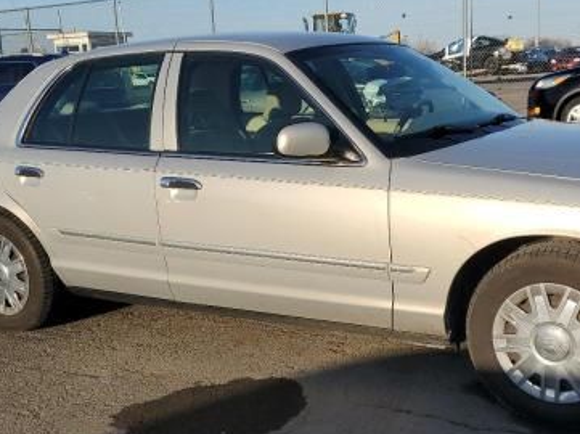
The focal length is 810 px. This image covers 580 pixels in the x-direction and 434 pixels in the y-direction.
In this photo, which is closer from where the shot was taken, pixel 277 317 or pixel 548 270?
pixel 548 270

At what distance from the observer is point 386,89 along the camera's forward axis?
405cm

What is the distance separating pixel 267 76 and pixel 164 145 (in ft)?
2.07

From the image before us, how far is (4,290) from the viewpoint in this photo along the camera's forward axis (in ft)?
16.2

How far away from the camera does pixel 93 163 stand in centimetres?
436

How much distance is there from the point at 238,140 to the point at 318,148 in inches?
23.6

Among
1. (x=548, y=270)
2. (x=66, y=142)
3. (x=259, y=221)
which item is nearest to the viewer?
(x=548, y=270)

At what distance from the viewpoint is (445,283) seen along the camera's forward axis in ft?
11.2

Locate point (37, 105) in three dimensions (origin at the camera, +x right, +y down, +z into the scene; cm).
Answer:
(-141, -62, 475)

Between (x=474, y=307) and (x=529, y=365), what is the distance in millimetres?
331

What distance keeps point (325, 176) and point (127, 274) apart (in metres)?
1.35

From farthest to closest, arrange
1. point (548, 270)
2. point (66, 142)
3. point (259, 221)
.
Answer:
1. point (66, 142)
2. point (259, 221)
3. point (548, 270)

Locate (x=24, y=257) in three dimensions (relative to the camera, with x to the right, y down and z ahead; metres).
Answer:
(-1.48, 0.23, 4.75)

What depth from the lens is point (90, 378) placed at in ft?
13.8

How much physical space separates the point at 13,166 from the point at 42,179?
0.23 m

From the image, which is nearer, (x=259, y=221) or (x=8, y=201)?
(x=259, y=221)

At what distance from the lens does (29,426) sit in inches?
146

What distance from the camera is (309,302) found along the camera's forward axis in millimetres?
3813

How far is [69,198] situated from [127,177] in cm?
43

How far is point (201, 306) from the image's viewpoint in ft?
13.9

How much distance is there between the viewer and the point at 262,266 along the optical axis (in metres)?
3.87

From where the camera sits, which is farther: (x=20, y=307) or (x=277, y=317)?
(x=20, y=307)

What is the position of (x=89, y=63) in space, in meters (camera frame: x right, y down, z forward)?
(-1.10, -0.85, 4.67)
